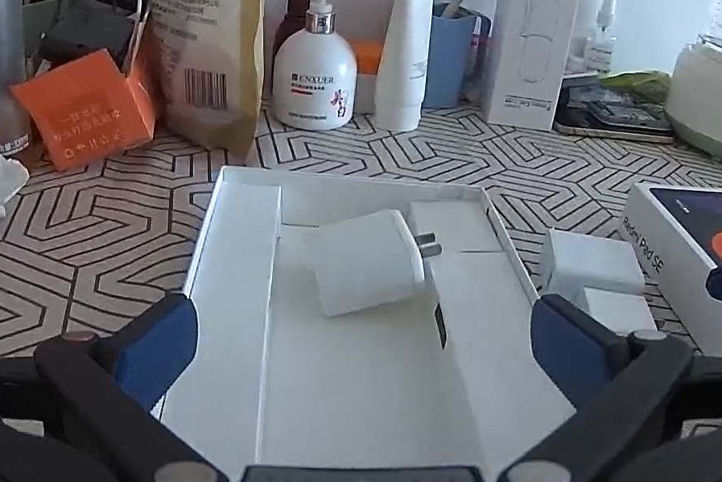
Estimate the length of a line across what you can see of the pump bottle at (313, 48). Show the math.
Physical size ≈ 6.5 cm
Edge pixels: (281, 45), (352, 52)
Apparent size = √((352 - 281)² + (52 - 45)²) = 71 px
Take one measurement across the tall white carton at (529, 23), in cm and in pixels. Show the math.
Physical size ≈ 8.2 cm
Edge pixels: (493, 17), (573, 31)
Apparent size = √((573 - 493)² + (31 - 17)²) = 81 px
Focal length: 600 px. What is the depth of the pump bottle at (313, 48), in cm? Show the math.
Distance from the camera = focal length × physical size / apparent size = 600 × 6.5 / 71 = 54.9 cm
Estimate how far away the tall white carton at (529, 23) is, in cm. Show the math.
Distance from the camera = focal length × physical size / apparent size = 600 × 8.2 / 81 = 60.7 cm
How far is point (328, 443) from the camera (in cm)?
23.4
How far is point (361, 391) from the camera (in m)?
0.265
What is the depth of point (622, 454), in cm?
6.2
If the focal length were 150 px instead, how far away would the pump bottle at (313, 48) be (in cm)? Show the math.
Distance from the camera = focal length × physical size / apparent size = 150 × 6.5 / 71 = 13.7 cm
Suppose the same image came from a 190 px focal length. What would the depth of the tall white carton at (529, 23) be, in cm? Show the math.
Distance from the camera = focal length × physical size / apparent size = 190 × 8.2 / 81 = 19.2 cm
